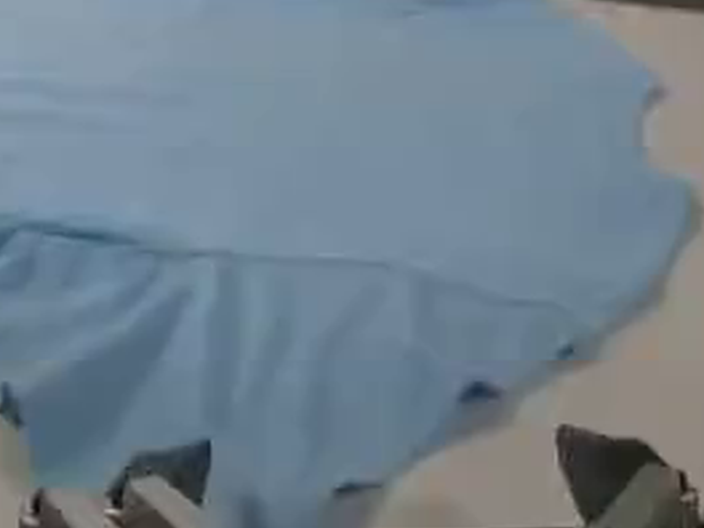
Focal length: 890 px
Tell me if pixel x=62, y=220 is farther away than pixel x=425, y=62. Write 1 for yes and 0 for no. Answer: 0
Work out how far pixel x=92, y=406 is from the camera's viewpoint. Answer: 10.7 in
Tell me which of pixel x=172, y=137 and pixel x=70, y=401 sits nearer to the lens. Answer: pixel x=70, y=401
